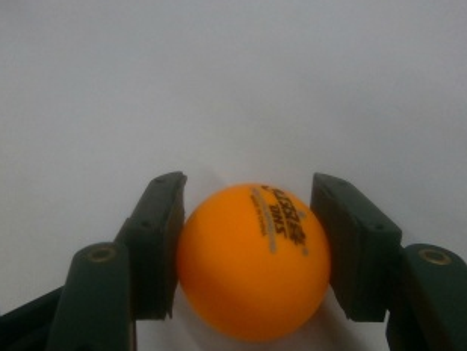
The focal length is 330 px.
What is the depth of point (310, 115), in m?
0.132
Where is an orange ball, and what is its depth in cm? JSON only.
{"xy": [254, 254], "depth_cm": 6.0}
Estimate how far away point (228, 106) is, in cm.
13.7
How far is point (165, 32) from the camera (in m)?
0.159
